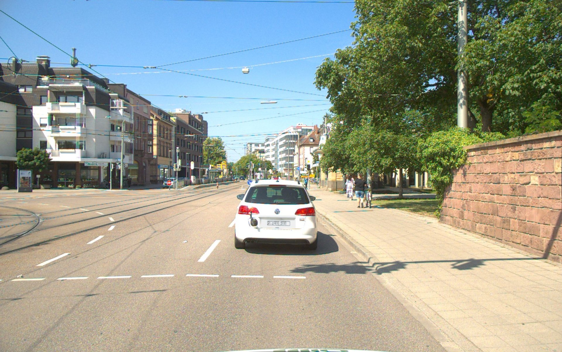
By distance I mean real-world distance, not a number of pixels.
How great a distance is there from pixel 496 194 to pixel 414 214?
616 centimetres

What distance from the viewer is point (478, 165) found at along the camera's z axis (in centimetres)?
1121

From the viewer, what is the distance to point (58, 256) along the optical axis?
935 centimetres

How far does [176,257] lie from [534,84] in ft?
31.2

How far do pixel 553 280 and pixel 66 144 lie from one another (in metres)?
63.0

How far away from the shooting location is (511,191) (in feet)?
31.6

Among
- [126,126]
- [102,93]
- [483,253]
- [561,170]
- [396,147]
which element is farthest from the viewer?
[126,126]

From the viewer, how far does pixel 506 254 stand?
861 cm

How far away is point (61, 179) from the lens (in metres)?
60.1

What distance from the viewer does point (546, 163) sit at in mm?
8366

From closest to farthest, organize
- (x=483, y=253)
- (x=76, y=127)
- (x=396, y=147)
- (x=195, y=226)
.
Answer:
(x=483, y=253) < (x=195, y=226) < (x=396, y=147) < (x=76, y=127)

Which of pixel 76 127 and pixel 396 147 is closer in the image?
pixel 396 147

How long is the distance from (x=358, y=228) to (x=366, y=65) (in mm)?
5924

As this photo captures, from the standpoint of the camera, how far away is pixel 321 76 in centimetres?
1853

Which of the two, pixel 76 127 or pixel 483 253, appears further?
pixel 76 127

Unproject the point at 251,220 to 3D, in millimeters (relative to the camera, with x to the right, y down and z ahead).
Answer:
(-645, 857, 9043)

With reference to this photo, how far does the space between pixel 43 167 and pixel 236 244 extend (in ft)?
176

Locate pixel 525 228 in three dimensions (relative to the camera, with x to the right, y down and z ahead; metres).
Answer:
(4.62, 1.00, 9.08)

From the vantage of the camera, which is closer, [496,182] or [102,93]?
[496,182]

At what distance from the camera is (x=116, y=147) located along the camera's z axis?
68.6 meters

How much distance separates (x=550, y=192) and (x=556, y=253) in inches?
40.1

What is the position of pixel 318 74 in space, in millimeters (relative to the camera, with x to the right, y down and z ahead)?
(1280, -3677, 18572)

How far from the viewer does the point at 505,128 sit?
45.7 ft
